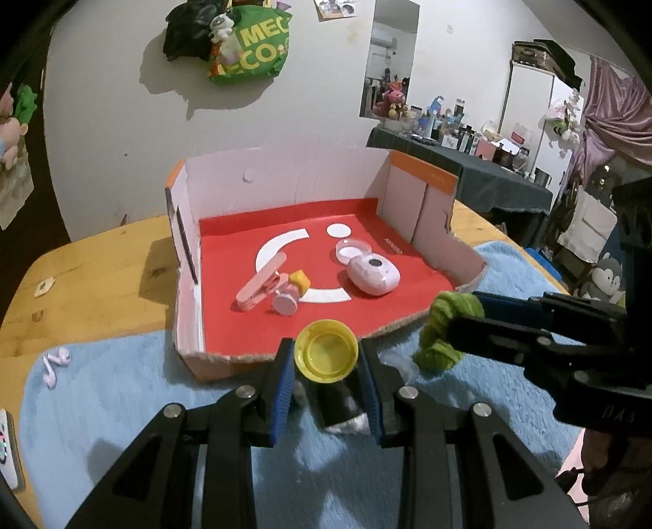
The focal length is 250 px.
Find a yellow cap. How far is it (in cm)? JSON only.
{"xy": [327, 346], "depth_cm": 11.4}
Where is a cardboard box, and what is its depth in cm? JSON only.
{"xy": [218, 184], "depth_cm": 26.0}
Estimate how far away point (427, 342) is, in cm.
12.7
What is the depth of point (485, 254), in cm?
32.6
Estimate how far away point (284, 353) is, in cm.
10.3
